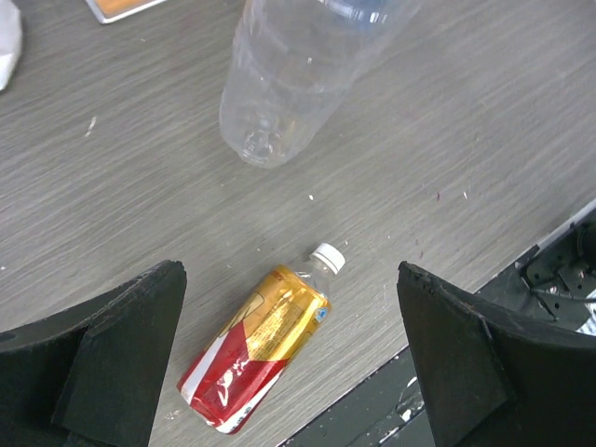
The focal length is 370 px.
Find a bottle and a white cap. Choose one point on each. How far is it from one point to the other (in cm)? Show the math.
Bottle: at (230, 377), depth ~ 29.5 cm
White cap: at (326, 251), depth ~ 34.7 cm
Offset in the image plane ~ 12.7 cm
Depth offset = 34.7 - 29.5 = 5.2 cm
Straight-line distance = sqrt(offset in the image plane**2 + depth offset**2) = sqrt(12.7**2 + 5.2**2) = 13.7 cm
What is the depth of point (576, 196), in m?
0.456
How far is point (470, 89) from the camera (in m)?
0.455
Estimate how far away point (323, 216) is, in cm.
39.7
